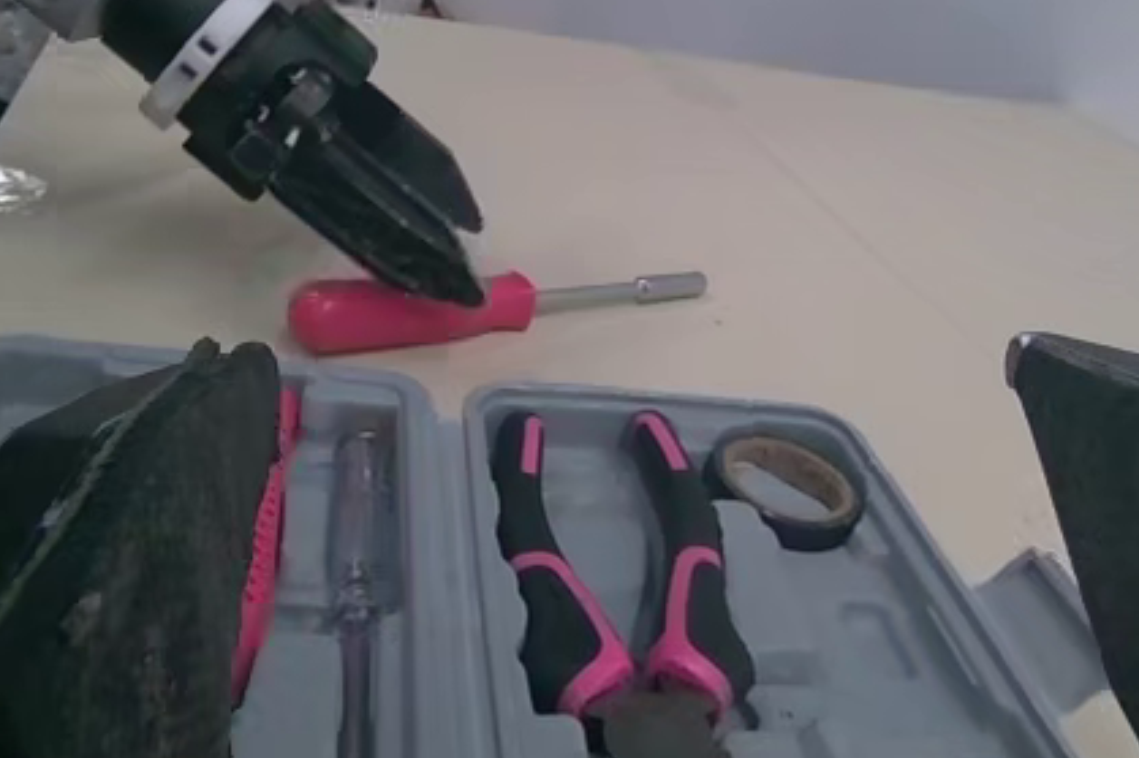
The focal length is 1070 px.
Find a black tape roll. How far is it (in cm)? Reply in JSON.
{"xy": [835, 487], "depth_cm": 30.0}
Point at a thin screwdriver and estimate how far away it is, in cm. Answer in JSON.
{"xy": [341, 316], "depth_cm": 32.4}
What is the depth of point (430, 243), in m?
0.325
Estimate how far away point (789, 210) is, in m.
0.543
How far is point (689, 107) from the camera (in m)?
0.674
